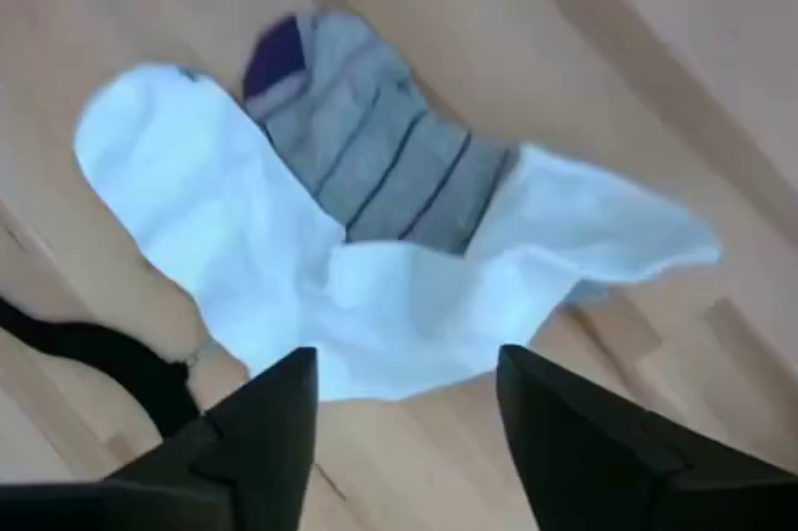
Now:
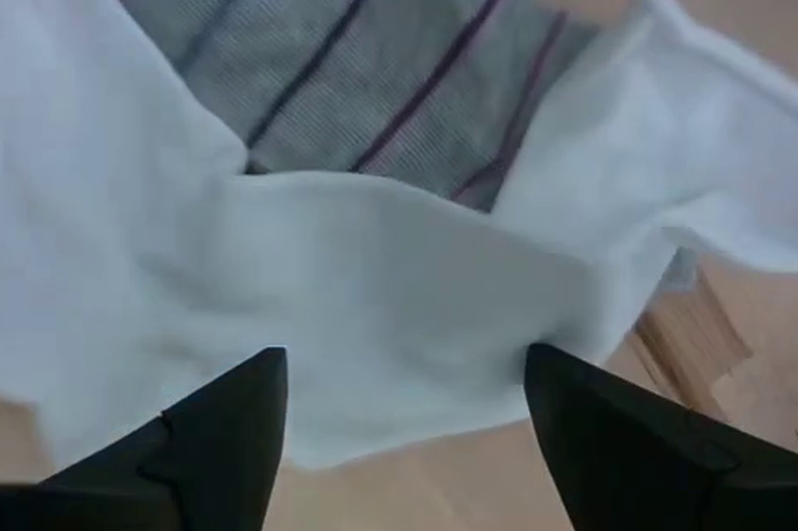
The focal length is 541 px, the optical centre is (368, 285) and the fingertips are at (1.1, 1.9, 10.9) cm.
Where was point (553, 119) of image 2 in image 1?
[493, 210]
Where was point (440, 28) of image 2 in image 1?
[435, 168]
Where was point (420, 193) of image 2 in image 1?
[432, 249]
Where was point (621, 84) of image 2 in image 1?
[525, 191]
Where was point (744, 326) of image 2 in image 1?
[657, 325]
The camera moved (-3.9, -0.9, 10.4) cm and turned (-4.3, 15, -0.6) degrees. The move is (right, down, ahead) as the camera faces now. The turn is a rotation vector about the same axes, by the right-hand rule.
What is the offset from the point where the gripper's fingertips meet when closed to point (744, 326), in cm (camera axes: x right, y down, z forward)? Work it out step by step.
In image 1: (657, 325)
Lens distortion: small
Without the rotation = (657, 325) rotated by (4.3, -15, 0.6) degrees = (493, 284)
Shift in x = 493 - 744 = -251 px
Pixels from centre = 493 - 368 = 125 px
Depth = (focal length * move right - pixels from centre * move ahead) / shift = (541 * (-3.9) - 125 * 10.4) / (-251) = (-2109.9 - 1300) / (-251) = -3409.9 / (-251) = 13.6 cm
Right of the camera ≈ 9.6 cm
Down from the camera ≈ 1.0 cm
Offset = (right, down, depth) - fingertips = (9.6, 1.0, 13.6) - (1.1, 1.9, 10.9) = (8.5, -0.9, 2.7) cm
Is that point where the fingertips would close? no
